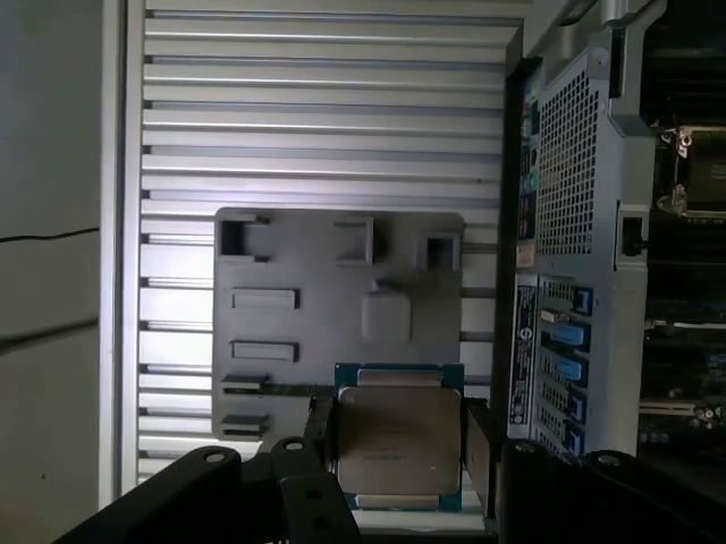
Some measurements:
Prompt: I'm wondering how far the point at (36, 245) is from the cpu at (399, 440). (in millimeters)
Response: roughly 1454 millimeters

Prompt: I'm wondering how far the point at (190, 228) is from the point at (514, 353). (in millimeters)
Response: roughly 305 millimeters

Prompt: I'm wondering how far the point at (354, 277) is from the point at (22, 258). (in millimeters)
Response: roughly 1293 millimeters

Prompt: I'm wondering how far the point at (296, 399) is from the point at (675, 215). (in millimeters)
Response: roughly 359 millimeters

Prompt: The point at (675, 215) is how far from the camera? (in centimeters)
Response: roughly 36.9 centimeters

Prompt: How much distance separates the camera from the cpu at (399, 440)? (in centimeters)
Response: roughly 15.6 centimeters

